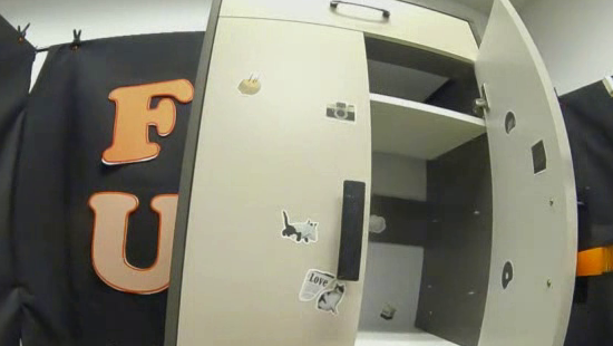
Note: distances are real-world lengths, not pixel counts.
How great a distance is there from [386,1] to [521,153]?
0.442 meters

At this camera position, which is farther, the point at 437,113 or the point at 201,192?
the point at 437,113

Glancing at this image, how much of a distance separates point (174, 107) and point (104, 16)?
0.627 metres

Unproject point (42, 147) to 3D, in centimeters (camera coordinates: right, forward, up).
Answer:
(-82.4, 92.5, 14.3)

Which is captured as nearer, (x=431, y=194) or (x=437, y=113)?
(x=437, y=113)

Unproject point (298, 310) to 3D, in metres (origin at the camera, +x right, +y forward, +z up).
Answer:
(-0.006, 0.458, -0.213)

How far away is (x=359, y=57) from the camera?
61.6 centimetres

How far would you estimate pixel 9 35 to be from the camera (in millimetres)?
800

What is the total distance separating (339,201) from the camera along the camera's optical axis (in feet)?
1.695

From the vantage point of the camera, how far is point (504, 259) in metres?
0.520

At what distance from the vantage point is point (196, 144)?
0.505 metres

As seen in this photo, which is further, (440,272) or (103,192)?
(103,192)

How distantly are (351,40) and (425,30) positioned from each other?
18.8cm

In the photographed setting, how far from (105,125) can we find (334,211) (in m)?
0.854

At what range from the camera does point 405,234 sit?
0.834 metres

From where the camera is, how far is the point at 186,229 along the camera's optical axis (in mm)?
464

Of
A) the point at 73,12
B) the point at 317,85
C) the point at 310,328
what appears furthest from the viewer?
the point at 73,12

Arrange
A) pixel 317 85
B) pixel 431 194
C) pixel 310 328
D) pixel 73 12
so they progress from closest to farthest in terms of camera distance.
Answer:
1. pixel 310 328
2. pixel 317 85
3. pixel 431 194
4. pixel 73 12

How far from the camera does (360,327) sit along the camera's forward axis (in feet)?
2.394

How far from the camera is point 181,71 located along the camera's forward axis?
1092 millimetres

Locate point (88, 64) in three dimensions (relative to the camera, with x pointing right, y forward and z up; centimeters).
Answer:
(-72.6, 105.7, 49.1)

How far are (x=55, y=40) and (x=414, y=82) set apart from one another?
1261 mm
